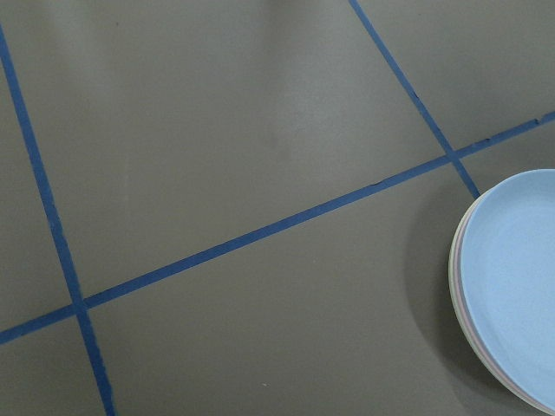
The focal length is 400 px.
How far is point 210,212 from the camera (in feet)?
1.278

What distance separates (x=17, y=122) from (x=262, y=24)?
0.923ft

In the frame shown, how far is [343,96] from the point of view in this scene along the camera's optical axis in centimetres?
45.0

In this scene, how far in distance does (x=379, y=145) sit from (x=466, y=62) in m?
0.167

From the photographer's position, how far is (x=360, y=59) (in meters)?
0.469

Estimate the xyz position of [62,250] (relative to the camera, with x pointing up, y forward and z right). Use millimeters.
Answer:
(-36, 363, -194)

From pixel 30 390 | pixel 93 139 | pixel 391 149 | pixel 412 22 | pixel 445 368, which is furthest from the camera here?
pixel 412 22

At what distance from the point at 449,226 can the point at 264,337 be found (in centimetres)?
21.8

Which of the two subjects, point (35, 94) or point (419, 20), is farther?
point (419, 20)

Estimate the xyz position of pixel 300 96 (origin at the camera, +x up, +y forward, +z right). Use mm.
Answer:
(125, 444, 25)

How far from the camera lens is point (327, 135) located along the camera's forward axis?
0.432m

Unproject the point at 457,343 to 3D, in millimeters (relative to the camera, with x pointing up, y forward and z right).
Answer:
(-124, 375, 167)

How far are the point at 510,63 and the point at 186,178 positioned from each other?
1.359 ft

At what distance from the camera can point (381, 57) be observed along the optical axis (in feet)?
1.553

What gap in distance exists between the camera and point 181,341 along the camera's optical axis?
349mm

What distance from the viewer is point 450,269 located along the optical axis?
0.375m

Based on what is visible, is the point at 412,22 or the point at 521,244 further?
the point at 412,22

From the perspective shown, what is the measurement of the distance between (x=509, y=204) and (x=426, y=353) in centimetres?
17.0

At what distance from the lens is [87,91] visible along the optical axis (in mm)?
417

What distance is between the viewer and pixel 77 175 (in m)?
0.387

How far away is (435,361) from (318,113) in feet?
0.894

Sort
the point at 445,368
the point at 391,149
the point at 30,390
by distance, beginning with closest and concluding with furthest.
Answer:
1. the point at 30,390
2. the point at 445,368
3. the point at 391,149
